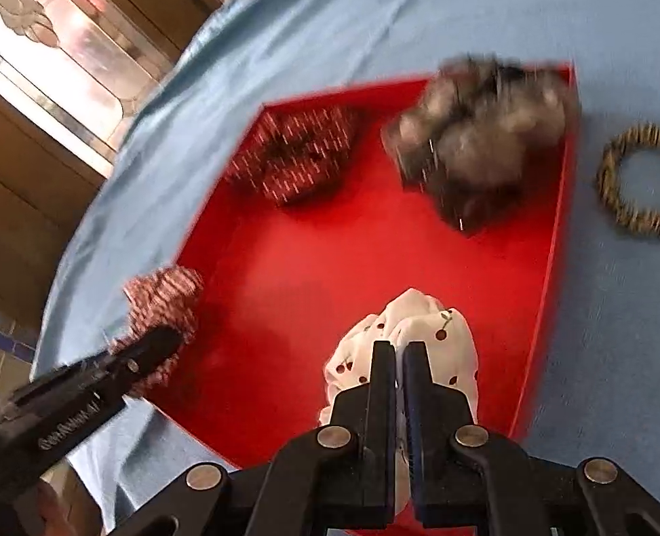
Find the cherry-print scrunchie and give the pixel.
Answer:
(405,339)

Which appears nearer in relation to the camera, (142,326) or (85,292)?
(142,326)

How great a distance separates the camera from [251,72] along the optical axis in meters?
0.46

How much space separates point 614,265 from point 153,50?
1.13 m

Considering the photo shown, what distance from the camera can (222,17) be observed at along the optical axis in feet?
2.03

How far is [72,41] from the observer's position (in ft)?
2.49

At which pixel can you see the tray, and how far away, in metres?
(331, 305), 0.224 metres

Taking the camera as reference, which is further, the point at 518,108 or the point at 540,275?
the point at 540,275

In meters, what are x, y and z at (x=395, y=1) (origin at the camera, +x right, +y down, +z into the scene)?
(0.058, -0.272, 0.359)

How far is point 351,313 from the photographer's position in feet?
0.70

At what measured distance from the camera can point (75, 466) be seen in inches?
12.89

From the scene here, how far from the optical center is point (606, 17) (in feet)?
0.67

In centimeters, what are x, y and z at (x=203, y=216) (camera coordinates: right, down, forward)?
(-9.1, -3.6, 28.7)

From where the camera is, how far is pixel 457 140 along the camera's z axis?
151 millimetres

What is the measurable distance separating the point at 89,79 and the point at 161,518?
1.07 m

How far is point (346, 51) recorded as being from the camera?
1.178ft

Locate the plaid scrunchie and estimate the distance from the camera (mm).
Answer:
(165, 302), 230 mm

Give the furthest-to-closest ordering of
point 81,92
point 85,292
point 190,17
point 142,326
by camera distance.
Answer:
point 190,17
point 81,92
point 85,292
point 142,326

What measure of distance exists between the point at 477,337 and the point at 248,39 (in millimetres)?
530
